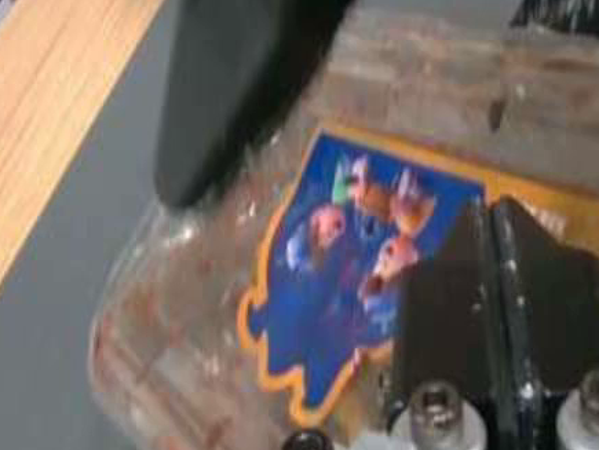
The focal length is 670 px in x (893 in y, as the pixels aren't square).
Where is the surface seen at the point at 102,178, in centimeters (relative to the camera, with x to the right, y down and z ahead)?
(-8.4, -1.6, 31.8)

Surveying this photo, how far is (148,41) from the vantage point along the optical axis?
35.8cm

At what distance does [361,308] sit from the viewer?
0.519 ft

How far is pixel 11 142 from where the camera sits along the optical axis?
0.41 metres

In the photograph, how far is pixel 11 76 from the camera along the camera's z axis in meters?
0.46

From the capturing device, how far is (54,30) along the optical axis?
1.481 feet

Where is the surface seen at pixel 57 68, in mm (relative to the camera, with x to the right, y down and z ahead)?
(-137, -69, 420)

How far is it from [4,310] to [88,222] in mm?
47

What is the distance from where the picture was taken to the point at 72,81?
1.291 feet

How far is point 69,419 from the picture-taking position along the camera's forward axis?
251 mm

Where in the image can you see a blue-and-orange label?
[350, 266]

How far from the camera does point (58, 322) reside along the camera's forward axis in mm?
284
